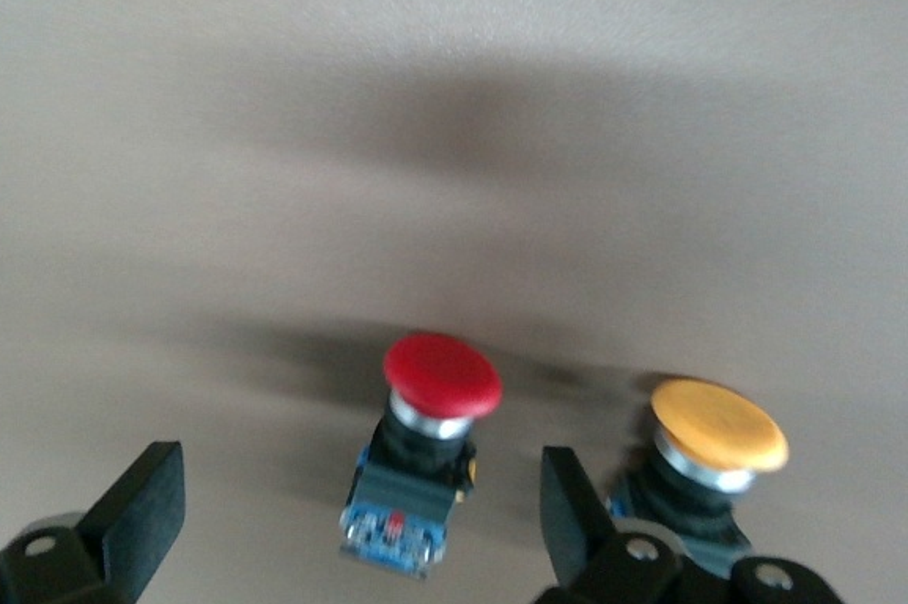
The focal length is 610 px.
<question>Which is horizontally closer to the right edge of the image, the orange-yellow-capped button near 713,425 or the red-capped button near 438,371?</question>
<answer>The orange-yellow-capped button.</answer>
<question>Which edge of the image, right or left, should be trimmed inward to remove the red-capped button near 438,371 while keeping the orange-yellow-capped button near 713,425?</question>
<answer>Left.</answer>
